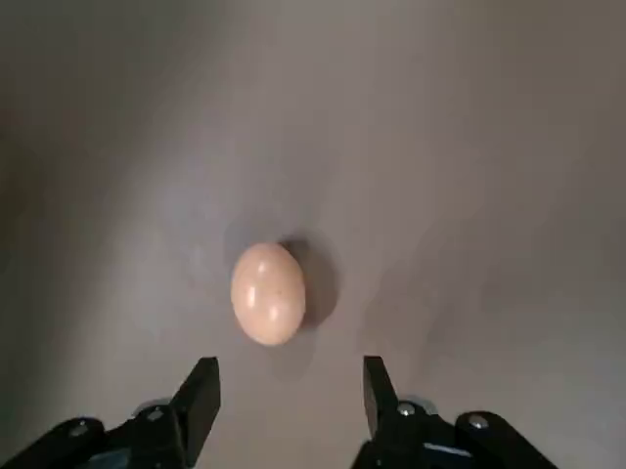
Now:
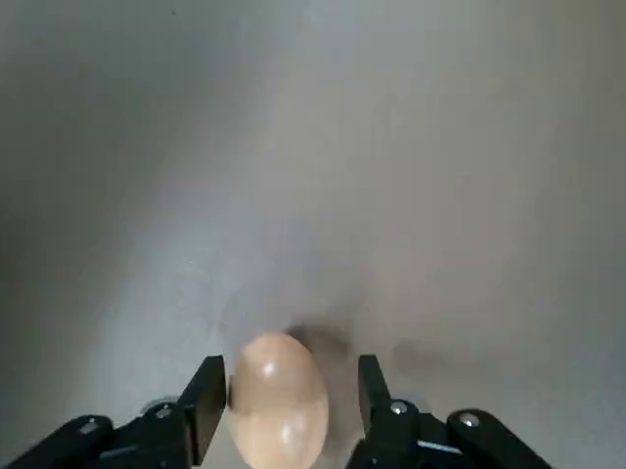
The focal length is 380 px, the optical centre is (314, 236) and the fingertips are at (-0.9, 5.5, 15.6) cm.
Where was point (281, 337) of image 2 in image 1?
[271, 246]
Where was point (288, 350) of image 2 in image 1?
[277, 256]
